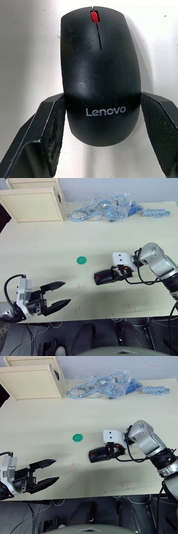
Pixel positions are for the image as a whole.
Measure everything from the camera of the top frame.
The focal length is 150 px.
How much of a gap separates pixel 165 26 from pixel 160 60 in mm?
37

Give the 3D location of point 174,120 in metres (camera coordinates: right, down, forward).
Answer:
(0.038, 0.014, 0.064)

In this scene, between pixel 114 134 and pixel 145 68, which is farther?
pixel 145 68

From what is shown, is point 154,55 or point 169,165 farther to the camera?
point 154,55

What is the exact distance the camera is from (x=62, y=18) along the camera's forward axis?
122 millimetres

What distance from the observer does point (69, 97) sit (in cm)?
9.9

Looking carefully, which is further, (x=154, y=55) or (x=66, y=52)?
(x=154, y=55)

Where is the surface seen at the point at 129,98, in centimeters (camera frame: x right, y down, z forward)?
(2.7, 0.6, 9.7)

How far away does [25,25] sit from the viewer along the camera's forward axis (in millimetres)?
138

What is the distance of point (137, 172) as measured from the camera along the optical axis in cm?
11.3

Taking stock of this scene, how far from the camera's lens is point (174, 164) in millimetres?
63

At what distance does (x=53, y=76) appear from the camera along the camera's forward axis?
12.9 cm

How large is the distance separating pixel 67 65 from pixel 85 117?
3.9cm

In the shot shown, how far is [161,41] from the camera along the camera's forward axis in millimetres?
138

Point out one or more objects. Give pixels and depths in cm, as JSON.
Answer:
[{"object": "mouse cover", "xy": [99, 70], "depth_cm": 9.7}]

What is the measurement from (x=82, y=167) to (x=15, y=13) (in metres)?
0.154

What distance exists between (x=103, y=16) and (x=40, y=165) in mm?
107

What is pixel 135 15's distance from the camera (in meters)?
0.142
